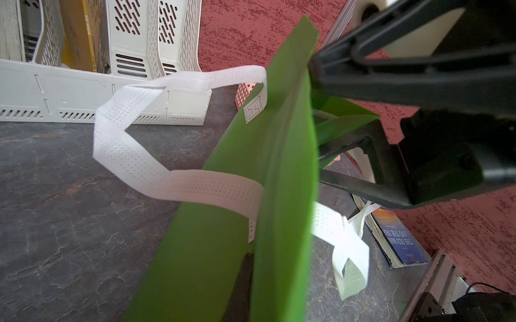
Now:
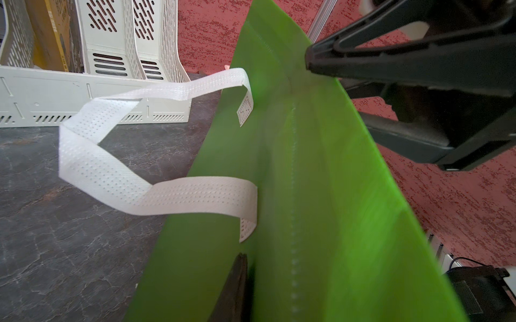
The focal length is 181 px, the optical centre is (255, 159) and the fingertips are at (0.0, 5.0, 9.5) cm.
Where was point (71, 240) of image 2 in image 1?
[90, 236]
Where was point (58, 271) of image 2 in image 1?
[77, 266]
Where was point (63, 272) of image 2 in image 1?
[81, 267]
